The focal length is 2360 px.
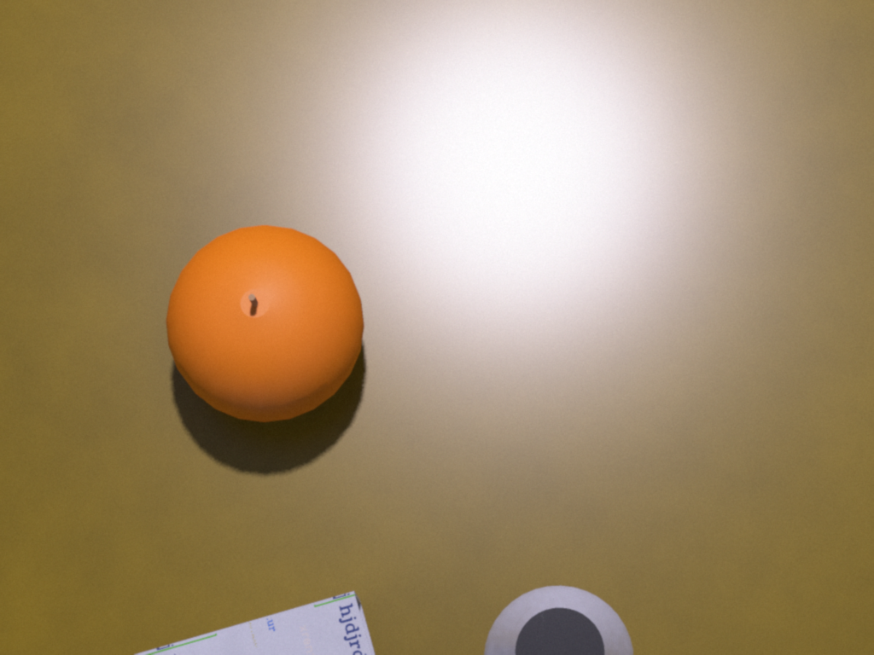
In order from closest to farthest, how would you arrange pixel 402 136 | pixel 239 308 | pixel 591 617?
pixel 591 617 → pixel 239 308 → pixel 402 136

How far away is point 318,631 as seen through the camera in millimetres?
890

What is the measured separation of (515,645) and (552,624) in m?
0.023

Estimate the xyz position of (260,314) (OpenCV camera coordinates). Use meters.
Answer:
(-0.065, -0.005, 0.876)

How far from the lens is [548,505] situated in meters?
0.927

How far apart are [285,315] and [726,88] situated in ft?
0.702

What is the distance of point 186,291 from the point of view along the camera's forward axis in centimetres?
88.9

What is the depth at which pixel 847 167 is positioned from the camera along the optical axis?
3.119 ft

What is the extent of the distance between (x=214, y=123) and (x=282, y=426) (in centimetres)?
12.9

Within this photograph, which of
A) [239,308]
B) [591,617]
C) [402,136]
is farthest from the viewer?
[402,136]

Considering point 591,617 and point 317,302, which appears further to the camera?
point 317,302

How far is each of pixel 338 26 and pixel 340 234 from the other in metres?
0.089

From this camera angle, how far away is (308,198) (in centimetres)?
95.7

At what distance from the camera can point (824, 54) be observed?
3.154ft

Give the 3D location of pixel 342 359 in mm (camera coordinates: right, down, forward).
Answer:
(-36, 12, 893)

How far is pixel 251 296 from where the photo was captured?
2.844ft

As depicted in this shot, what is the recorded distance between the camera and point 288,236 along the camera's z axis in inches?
35.24

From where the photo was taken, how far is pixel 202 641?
891 mm

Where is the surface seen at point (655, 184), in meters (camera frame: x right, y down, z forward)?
(0.088, -0.058, 0.952)

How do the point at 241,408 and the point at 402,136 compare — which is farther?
the point at 402,136

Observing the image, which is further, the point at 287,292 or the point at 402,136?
the point at 402,136

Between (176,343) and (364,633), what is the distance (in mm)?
131

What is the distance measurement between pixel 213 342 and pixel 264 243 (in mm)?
42
